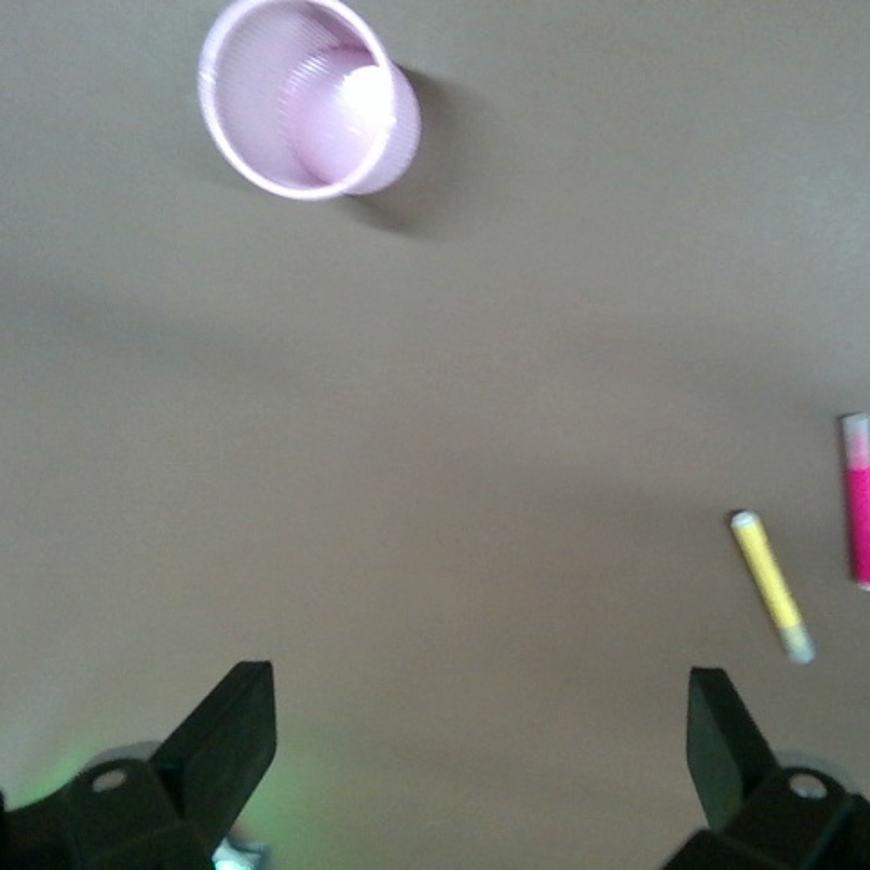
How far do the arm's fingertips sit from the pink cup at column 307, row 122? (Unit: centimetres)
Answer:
36 centimetres away.
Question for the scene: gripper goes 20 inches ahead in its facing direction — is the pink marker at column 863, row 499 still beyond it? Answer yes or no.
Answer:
no
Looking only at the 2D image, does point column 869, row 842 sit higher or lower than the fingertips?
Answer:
Point column 869, row 842 is lower in the 2D image.
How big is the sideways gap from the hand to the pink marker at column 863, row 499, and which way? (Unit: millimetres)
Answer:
Approximately 242 millimetres to the right.
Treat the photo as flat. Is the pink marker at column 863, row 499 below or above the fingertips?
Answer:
The pink marker at column 863, row 499 appears above the fingertips in the photo.
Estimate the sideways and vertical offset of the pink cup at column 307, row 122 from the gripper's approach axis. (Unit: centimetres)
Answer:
It's 12 centimetres to the left and 23 centimetres up.
